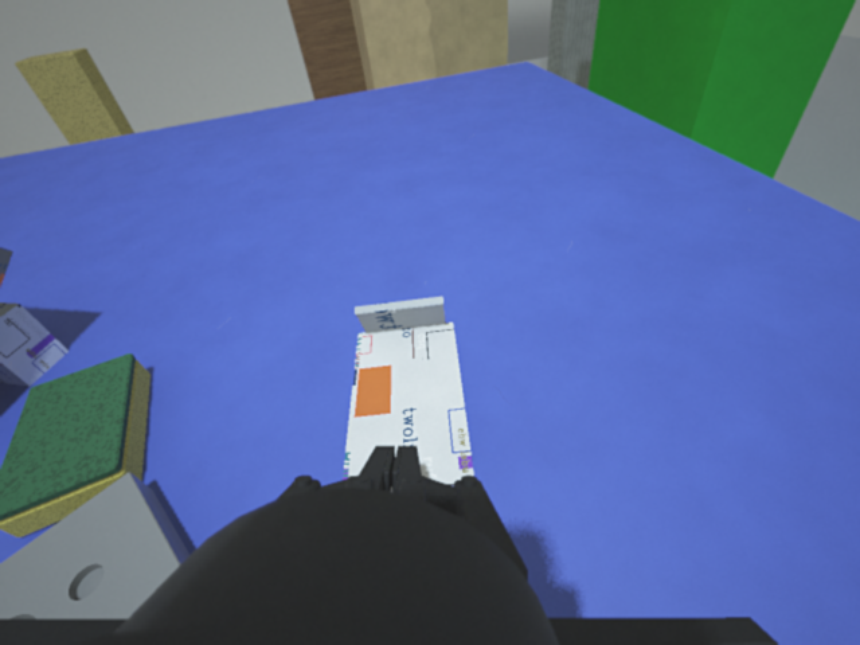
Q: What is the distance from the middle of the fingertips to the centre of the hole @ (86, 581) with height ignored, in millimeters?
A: 156
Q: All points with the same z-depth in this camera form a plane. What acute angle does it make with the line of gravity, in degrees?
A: 43
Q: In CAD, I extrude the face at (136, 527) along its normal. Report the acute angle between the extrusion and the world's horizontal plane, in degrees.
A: 90
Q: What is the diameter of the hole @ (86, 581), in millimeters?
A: 15
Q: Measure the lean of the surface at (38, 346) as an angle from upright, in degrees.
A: 0
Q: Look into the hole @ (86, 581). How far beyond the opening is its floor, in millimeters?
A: 5
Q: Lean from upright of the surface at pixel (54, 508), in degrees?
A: 2
